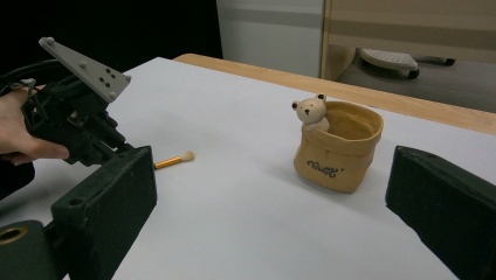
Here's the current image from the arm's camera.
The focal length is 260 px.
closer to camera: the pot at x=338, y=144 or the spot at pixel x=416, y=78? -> The pot at x=338, y=144.
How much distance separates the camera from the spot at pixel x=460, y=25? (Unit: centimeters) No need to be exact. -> 109 cm.
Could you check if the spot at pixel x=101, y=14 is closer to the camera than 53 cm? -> No.
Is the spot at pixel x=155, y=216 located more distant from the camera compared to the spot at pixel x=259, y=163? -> No.
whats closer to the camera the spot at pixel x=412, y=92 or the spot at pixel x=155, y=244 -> The spot at pixel x=155, y=244.
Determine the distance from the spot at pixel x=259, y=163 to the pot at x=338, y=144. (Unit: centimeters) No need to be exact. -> 12 cm.
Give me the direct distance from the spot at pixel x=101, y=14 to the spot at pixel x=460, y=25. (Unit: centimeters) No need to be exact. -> 166 cm.
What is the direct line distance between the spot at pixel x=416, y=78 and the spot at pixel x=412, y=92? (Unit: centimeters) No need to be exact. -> 21 cm.
